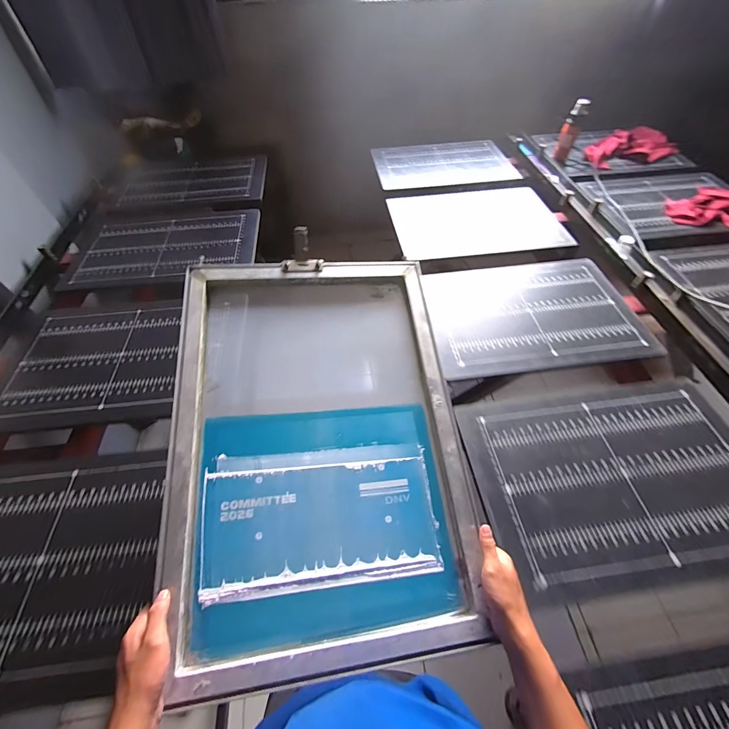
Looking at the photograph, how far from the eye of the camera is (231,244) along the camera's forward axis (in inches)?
49.06

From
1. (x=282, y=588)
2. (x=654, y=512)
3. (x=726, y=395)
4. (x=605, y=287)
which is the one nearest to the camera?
(x=282, y=588)

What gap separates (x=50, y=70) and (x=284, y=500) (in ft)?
7.117

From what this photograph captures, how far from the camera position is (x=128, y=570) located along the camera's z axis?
627 millimetres

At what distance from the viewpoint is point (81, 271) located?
3.996ft

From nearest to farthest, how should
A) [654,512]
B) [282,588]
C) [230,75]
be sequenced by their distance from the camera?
[282,588], [654,512], [230,75]

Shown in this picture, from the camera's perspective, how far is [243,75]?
1801 mm

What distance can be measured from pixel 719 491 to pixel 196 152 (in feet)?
8.014

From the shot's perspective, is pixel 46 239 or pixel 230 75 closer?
pixel 46 239

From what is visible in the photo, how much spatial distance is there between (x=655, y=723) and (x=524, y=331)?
2.594 ft

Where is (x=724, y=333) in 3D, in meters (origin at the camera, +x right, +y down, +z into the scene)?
(0.994, -0.084, 0.950)

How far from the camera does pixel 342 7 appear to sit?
179.1cm

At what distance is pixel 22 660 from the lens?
0.564 m

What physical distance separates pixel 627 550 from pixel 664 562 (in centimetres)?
6.1

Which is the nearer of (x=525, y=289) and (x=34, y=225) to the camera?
(x=525, y=289)

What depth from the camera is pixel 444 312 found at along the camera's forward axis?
103.1 cm

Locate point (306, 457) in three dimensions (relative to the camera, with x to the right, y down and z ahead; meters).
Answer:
(-0.098, 0.156, 0.577)

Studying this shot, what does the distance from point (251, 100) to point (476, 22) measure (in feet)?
4.475

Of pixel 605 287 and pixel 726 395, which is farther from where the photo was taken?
pixel 605 287

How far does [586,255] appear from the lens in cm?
122.8

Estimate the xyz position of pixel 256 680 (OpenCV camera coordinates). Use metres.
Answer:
(-0.135, 0.395, 0.430)

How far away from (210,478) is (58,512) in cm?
43.1

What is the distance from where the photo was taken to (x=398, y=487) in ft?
1.888
